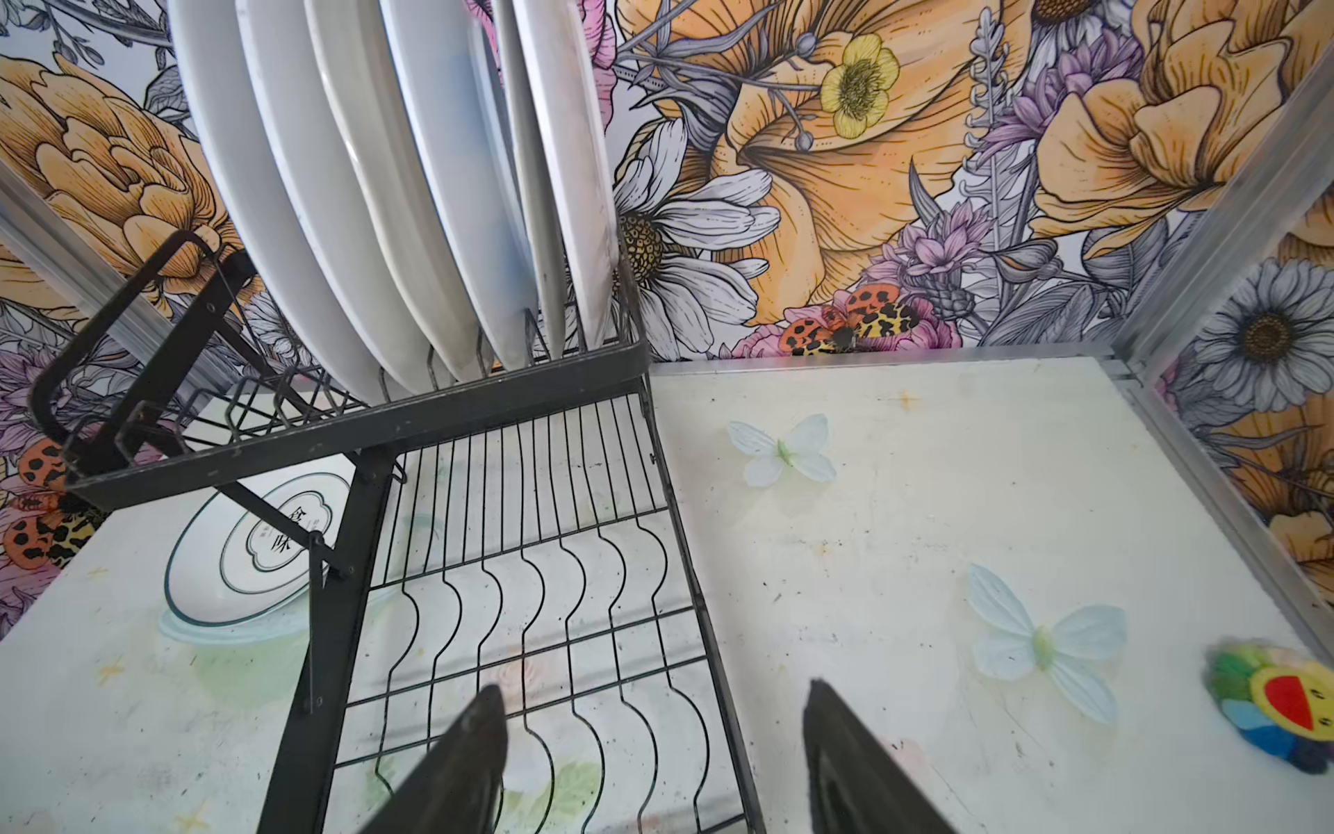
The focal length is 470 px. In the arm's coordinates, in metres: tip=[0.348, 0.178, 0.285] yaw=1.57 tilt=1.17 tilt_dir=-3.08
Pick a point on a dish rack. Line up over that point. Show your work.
Dish rack: pixel (507, 568)
Where the gripper would land: (706, 814)
Offset right in the picture ≈ -0.164 m
Offset up in the picture ≈ 0.167 m
Picture right, in the arm's axes = (cos(yaw), sin(yaw)) = (cos(1.57), sin(1.57)) = (0.001, 1.000)
Picture up, in the arm's axes = (-sin(yaw), cos(yaw)) = (-1.000, 0.001)
Move = offset right * picture right + offset up * picture up = -0.164 * (0.001, 1.000) + 0.167 * (-1.000, 0.001) = (-0.167, -0.164) m
Goal = tip + move = (0.348, 0.178) + (-0.167, -0.164) = (0.181, 0.014) m
Distance to move = sqrt((-0.167)^2 + (-0.164)^2) = 0.234 m
Lined up already (within 0.02 m)? 0.234 >= 0.02, so no
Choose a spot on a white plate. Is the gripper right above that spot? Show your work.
White plate: pixel (313, 160)
Where the gripper would land: (706, 814)
Offset right in the picture ≈ -0.104 m
Offset up in the picture ≈ 0.144 m
Picture right, in the arm's axes = (cos(yaw), sin(yaw)) = (cos(1.57), sin(1.57)) = (0.001, 1.000)
Picture up, in the arm's axes = (-sin(yaw), cos(yaw)) = (-1.000, 0.001)
Move = offset right * picture right + offset up * picture up = -0.104 * (0.001, 1.000) + 0.144 * (-1.000, 0.001) = (-0.144, -0.104) m
Goal = tip + move = (0.348, 0.178) + (-0.144, -0.104) = (0.204, 0.074) m
Distance to move = sqrt((-0.144)^2 + (-0.104)^2) = 0.178 m
Lined up (within 0.02 m)? 0.178 >= 0.02, so no
